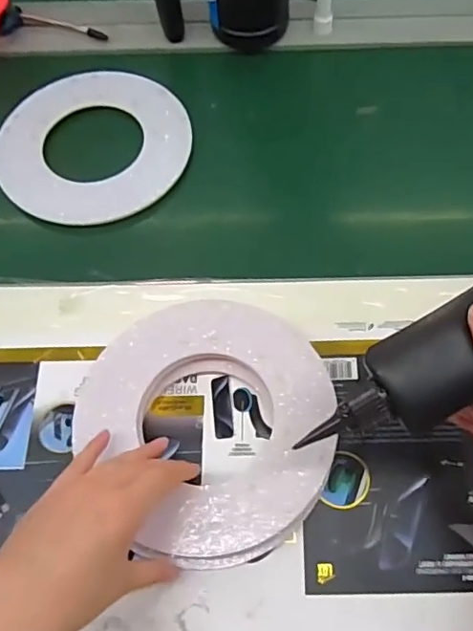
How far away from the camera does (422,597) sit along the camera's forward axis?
364mm

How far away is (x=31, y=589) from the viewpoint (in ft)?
0.945

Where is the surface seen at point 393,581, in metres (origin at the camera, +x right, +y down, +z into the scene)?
(0.112, 0.191, 0.372)

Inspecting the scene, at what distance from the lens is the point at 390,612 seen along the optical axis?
14.30 inches

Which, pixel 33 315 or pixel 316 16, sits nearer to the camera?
pixel 33 315

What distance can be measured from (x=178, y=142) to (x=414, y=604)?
0.463m

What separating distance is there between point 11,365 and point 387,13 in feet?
1.824

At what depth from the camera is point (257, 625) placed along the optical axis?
0.371 metres

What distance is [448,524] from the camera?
38.9cm

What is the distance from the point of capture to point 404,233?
74.2 centimetres

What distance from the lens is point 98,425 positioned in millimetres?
419

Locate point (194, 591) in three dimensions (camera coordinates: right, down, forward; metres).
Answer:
(-0.029, 0.198, 0.383)

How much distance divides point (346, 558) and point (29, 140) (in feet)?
1.630

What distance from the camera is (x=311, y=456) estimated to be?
0.389 metres

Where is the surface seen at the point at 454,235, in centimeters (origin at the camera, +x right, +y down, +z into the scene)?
(28.8, -10.2, 71.7)

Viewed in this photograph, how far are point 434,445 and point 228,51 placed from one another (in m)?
0.489

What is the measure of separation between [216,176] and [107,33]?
0.638ft

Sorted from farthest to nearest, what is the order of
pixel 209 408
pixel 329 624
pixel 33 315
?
pixel 33 315
pixel 209 408
pixel 329 624

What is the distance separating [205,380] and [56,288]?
160 millimetres

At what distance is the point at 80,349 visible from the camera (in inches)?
18.81

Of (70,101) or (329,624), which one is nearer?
(329,624)

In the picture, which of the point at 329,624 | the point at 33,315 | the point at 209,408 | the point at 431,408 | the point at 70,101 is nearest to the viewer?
the point at 431,408

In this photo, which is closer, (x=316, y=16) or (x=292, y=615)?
(x=292, y=615)
